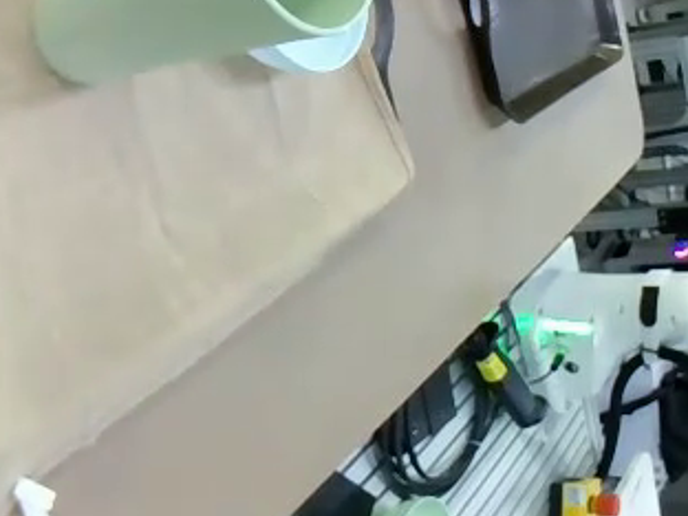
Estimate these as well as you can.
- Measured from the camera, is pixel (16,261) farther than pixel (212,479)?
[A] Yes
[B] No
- B
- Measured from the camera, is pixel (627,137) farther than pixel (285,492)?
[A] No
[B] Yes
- B
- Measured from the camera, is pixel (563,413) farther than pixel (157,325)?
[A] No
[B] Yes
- B
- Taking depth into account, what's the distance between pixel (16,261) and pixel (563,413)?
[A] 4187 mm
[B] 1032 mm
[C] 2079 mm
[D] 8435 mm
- B
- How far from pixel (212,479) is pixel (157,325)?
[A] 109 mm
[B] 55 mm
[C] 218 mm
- A
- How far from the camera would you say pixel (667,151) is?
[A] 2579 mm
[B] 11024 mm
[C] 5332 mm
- A
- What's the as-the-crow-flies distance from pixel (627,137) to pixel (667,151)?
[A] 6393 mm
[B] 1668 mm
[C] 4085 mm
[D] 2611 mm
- B
